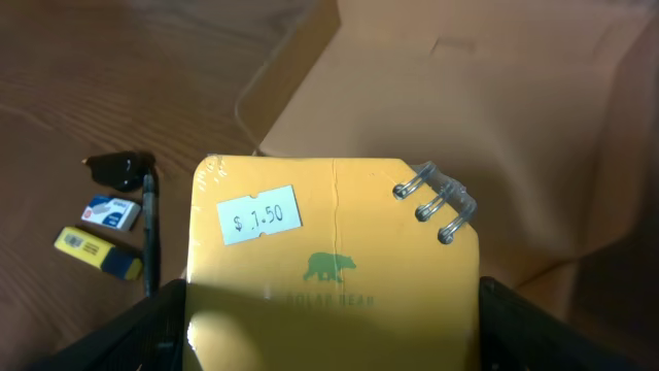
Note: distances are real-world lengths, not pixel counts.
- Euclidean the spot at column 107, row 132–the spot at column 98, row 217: 13.3 centimetres
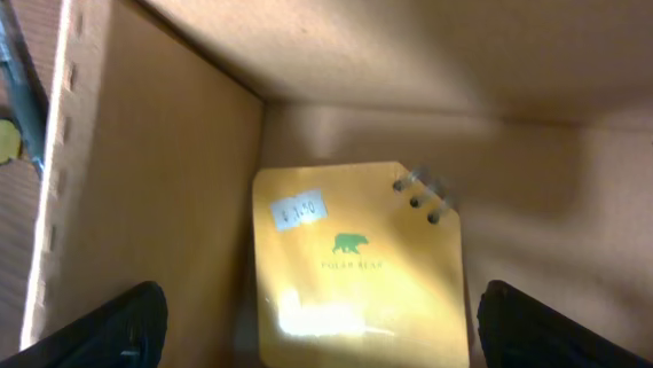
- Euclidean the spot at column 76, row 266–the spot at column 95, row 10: 5.4 centimetres
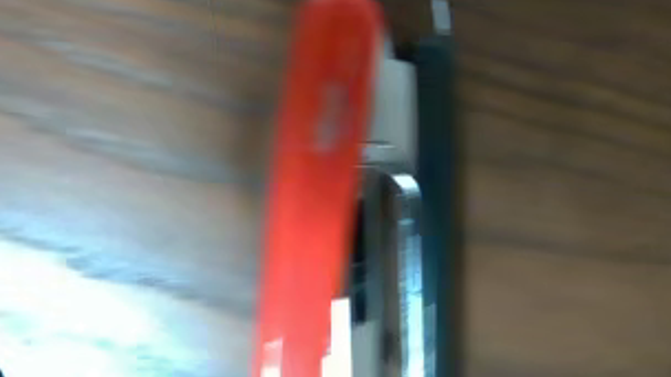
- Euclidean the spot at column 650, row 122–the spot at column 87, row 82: 12.4 centimetres
